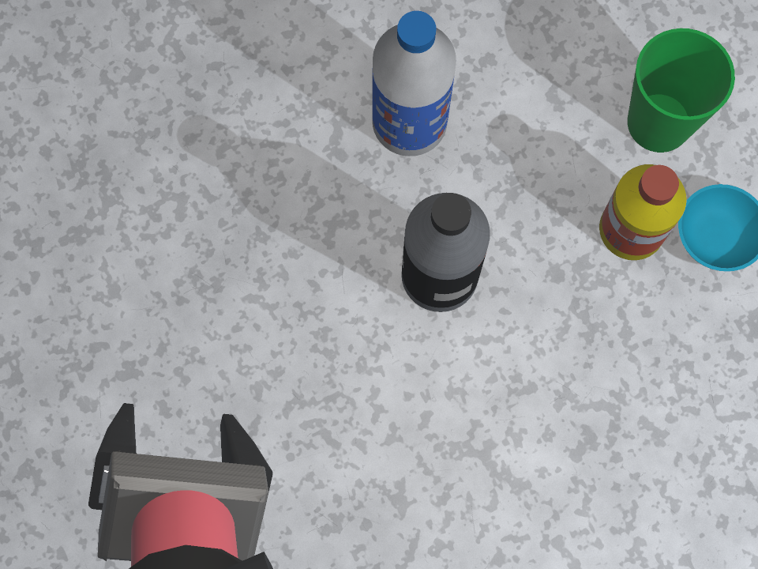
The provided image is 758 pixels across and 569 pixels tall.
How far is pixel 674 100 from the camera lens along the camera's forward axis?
1.244 metres

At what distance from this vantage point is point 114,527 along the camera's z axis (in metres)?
0.748

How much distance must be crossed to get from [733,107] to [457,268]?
0.346 m

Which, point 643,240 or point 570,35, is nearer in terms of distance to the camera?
point 643,240

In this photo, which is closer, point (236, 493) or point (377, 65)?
point (236, 493)

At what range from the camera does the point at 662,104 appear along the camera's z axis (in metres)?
1.243

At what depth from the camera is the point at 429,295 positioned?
1147 millimetres

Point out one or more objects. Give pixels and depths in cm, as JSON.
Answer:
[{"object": "bottle", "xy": [444, 251], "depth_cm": 106.2}]

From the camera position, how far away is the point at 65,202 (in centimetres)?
121.9

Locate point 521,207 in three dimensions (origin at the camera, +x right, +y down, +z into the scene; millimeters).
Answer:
(126, -68, 1221)

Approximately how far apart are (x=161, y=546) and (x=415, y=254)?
432 millimetres

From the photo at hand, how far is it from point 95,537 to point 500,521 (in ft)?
1.103

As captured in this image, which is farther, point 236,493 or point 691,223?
point 691,223

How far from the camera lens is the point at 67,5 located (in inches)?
49.97

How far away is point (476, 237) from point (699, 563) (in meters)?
0.336

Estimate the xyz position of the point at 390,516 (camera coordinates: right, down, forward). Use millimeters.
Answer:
(10, 193, 1148)

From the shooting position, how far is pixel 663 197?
1096mm

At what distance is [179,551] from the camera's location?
2.210 feet
